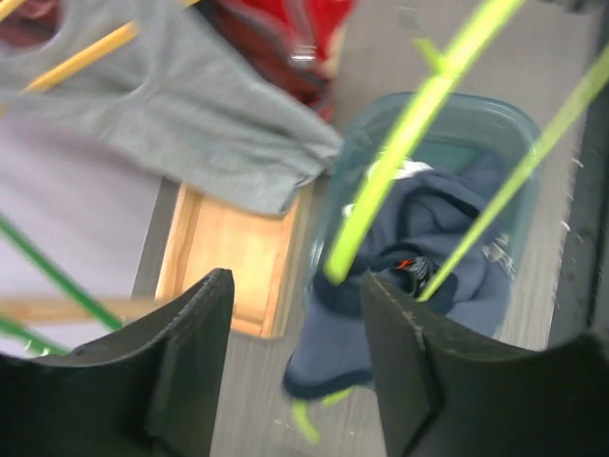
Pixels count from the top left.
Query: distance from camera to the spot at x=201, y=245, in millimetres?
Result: 691 mm
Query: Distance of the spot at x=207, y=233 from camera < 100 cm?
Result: Yes
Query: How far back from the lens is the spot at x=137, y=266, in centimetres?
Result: 75.1 cm
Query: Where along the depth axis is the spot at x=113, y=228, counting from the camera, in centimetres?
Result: 68.8 cm
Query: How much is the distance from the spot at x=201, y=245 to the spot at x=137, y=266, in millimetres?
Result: 164 mm
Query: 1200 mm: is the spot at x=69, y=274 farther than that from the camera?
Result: No
